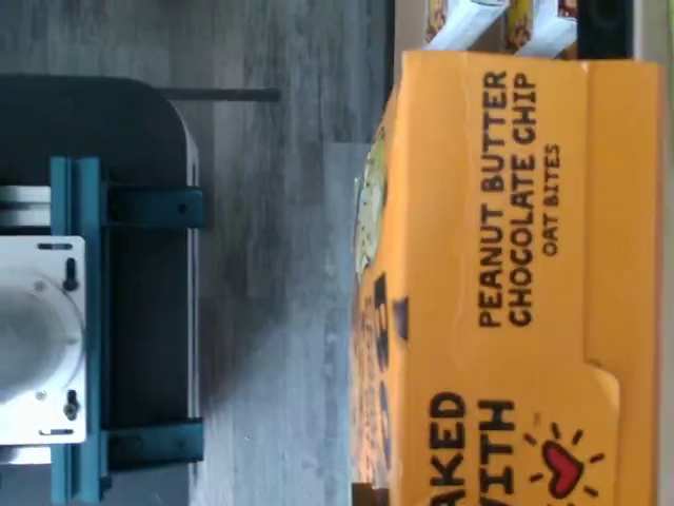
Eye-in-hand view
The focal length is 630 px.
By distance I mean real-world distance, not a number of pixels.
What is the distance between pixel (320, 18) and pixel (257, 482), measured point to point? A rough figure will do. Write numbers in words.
seven hundred thirty-four millimetres
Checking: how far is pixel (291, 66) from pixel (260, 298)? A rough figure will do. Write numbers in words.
three hundred seventy millimetres
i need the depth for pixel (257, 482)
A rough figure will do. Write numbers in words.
nine hundred eighty-eight millimetres
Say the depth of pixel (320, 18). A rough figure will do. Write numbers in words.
one thousand sixteen millimetres
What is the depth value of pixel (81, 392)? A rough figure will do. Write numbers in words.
five hundred eighty-five millimetres
